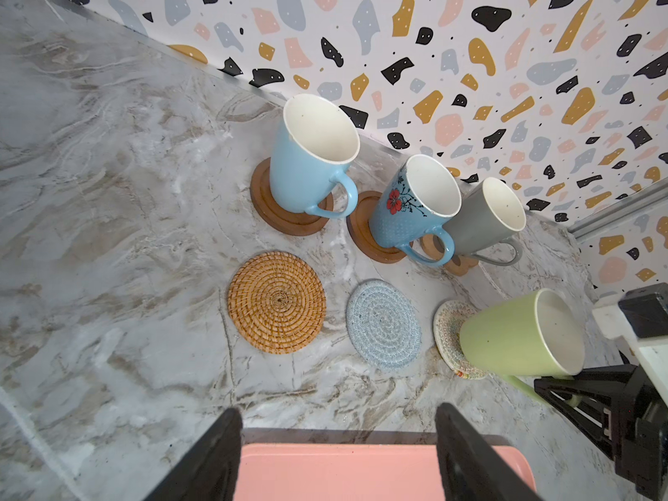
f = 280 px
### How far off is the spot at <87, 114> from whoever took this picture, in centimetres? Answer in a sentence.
Measured from the camera, the spot at <87, 114> is 30.8 centimetres away.

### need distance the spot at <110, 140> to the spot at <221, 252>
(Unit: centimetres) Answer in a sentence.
As the crow flies, the spot at <110, 140> to the spot at <221, 252> is 16.1 centimetres.

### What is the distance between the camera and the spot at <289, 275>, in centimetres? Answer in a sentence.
The spot at <289, 275> sits 32.2 centimetres from the camera.

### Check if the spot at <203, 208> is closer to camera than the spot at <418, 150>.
yes

